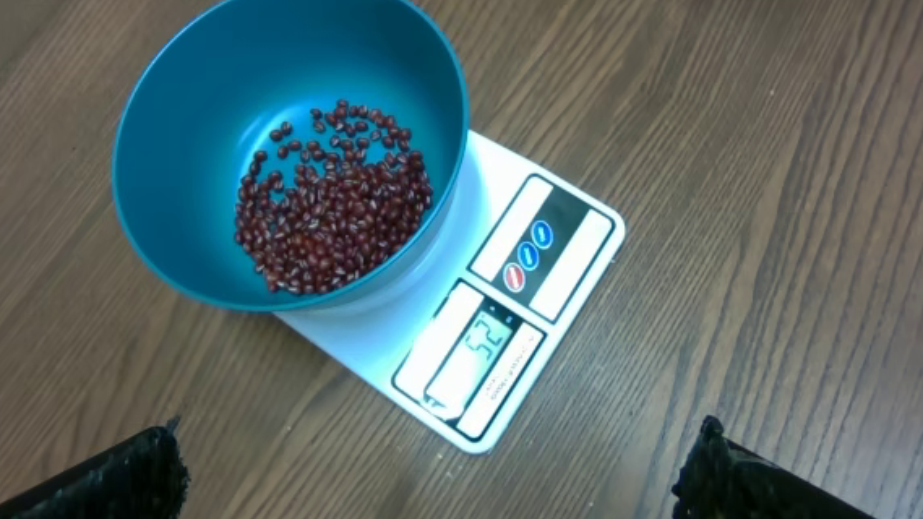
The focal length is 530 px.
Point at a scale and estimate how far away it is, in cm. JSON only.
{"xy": [448, 338], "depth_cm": 27.8}
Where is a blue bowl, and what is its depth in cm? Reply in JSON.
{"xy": [307, 42], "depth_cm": 28.5}
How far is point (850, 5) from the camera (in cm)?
31.9
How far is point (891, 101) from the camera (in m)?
0.298
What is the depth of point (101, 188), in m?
0.366
